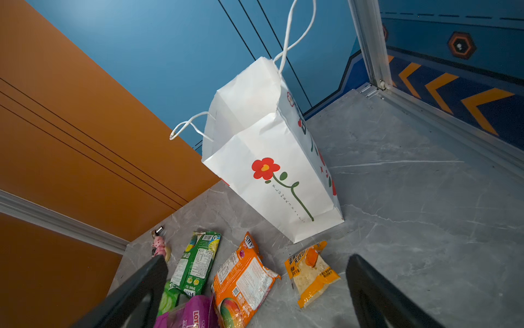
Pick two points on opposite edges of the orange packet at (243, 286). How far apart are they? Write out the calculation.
Real size ≈ 11.4 cm
Edges: (219, 269), (263, 300)
Size in the image = √((263 - 219)² + (300 - 269)²) = 54 px
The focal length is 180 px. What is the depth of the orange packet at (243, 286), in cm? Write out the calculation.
Distance = focal length × real size / size in the image = 180 × 11.4 / 54 = 38.0 cm
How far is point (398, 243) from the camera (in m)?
0.286
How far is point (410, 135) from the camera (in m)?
0.369
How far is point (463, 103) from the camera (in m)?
0.353
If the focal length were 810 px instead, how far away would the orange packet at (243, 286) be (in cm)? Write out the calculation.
Distance = focal length × real size / size in the image = 810 × 11.4 / 54 = 171.0 cm
